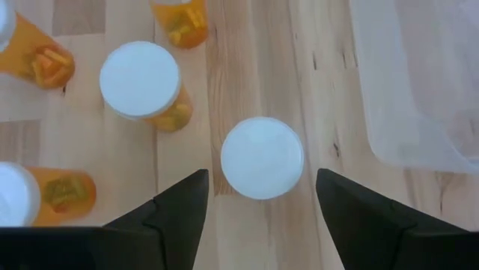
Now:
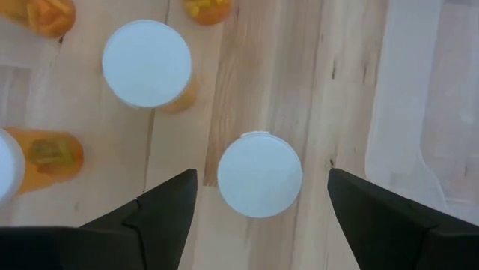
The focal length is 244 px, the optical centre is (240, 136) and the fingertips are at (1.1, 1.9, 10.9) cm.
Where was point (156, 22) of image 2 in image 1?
[144, 42]
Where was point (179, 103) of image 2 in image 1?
[175, 119]
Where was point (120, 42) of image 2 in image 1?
[114, 64]
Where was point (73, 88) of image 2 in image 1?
[79, 128]
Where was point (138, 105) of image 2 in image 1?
[137, 116]
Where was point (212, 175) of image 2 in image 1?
[221, 183]
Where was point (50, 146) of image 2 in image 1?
[64, 184]
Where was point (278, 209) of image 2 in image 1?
[286, 187]
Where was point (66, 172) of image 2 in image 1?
[79, 209]
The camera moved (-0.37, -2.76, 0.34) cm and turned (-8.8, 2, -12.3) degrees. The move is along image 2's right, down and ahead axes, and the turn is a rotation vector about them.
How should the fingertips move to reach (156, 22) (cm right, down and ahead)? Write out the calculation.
Match in image 1: (144, 42)
Lens distortion: small
Corrected for the turn = (144, 42) rotated by (8.8, -2, 12.3) degrees = (154, -27)
Parallax in y = -27 - 22 = -49 px
Pixels from centre = -27 - 136 = -163 px
Depth = (focal length * move down - pixels from centre * move ahead) / parallax = (244 * (-2.76) - (-163) * 0.34) / (-49) = (-673.44 - (-55.42)) / (-49) = -618.02 / (-49) = 12.6 cm
Right of the camera = (x - centre x) * depth / focal length = (156 - 240) * 12.6 / 244 = -4.3 cm
Down from the camera = (y - centre y) * depth / focal length = (22 - 136) * 12.6 / 244 = -5.9 cm
Offset = (right, down, depth) - fingertips = (-4.3, -5.9, 12.6) - (1.1, 1.9, 10.9) = (-5.4, -7.8, 1.7) cm
Is that point where the fingertips would close? no
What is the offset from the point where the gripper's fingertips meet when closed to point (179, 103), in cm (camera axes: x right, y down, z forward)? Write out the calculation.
Match in image 1: (175, 119)
Lens distortion: small
Corrected for the turn = (175, 119) rotated by (8.8, -2, 12.3) degrees = (173, 65)
Parallax in y = 65 - 103 = -38 px
Pixels from centre = 65 - 136 = -71 px
Depth = (focal length * move down - pixels from centre * move ahead) / parallax = (244 * (-2.76) - (-71) * 0.34) / (-38) = (-673.44 - (-24.14)) / (-38) = -649.3 / (-38) = 17.1 cm
Right of the camera = (x - centre x) * depth / focal length = (179 - 240) * 17.1 / 244 = -4.3 cm
Down from the camera = (y - centre y) * depth / focal length = (103 - 136) * 17.1 / 244 = -2.3 cm
Offset = (right, down, depth) - fingertips = (-4.3, -2.3, 17.1) - (1.1, 1.9, 10.9) = (-5.4, -4.2, 6.2) cm
Is that point where the fingertips would close? no
